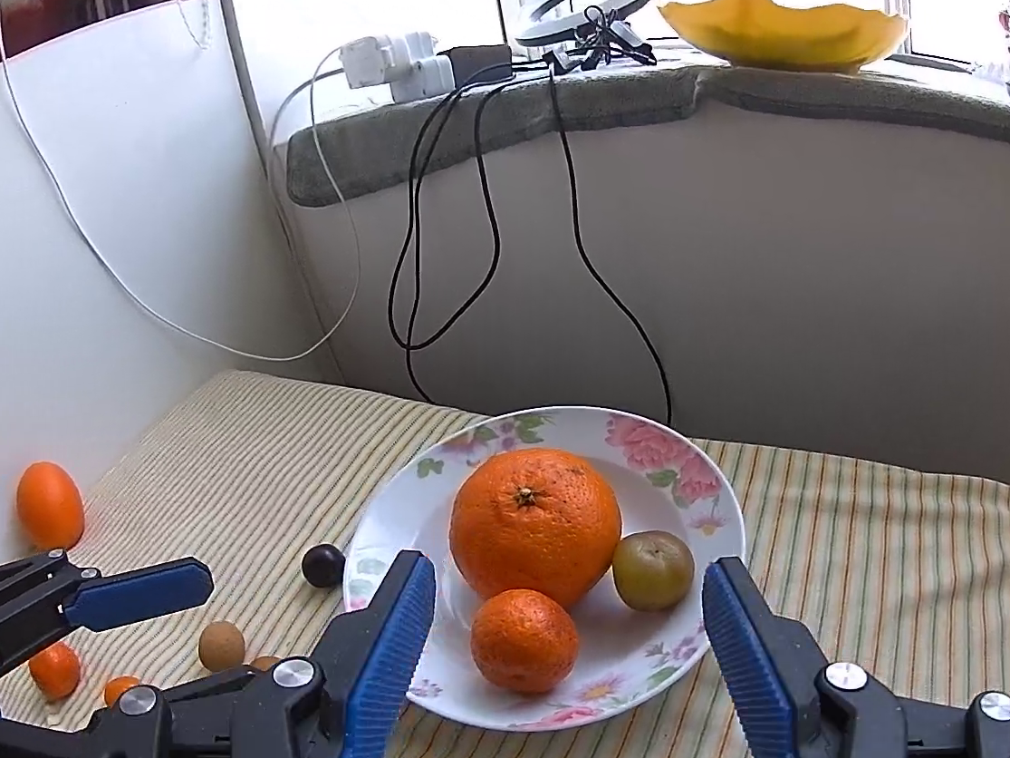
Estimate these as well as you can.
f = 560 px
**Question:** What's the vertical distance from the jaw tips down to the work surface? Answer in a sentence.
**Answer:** The tips are 0.107 m up.

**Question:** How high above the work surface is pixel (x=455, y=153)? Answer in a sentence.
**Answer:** Its height is 0.142 m.

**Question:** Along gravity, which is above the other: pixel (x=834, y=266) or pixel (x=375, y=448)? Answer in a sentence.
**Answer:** Pixel (x=834, y=266) is higher.

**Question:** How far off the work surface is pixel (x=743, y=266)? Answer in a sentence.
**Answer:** Its height is 0.046 m.

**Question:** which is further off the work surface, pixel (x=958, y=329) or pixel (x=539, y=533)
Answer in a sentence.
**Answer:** It's pixel (x=539, y=533).

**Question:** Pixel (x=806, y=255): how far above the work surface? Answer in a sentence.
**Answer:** Its height is 0.059 m.

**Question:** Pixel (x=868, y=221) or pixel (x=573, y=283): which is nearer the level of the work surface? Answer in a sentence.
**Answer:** It's pixel (x=573, y=283).

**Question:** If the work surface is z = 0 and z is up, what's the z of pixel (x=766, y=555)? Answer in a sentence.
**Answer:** Its height is 0.000 m.

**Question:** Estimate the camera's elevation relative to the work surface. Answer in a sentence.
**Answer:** It's 0.215 m up.

